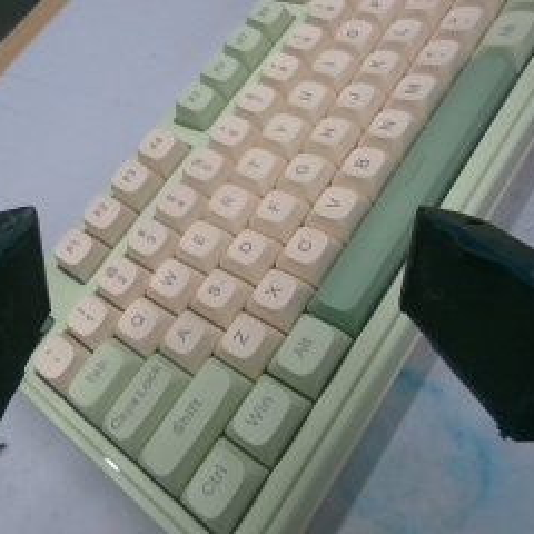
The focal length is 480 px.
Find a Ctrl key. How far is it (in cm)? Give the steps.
Location: (228, 479)
Endpoints: (199, 470), (248, 505)
Apparent size = √((248 − 199)² + (505 − 470)²) = 60 px
Physical size ≈ 1.7 cm
Depth = focal length × physical size / apparent size = 480 × 1.7 / 60 = 13.6 cm
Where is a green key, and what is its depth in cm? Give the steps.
Location: (317, 343)
Endpoints: (290, 386), (327, 326)
Apparent size = √((327 − 290)² + (386 − 326)²) = 70 px
Physical size ≈ 2.2 cm
Depth = focal length × physical size / apparent size = 480 × 2.2 / 70 = 15.1 cm
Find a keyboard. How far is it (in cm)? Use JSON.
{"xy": [359, 114], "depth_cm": 18.4}
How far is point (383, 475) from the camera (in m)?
0.147
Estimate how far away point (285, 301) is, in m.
0.156
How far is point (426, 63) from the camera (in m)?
0.183
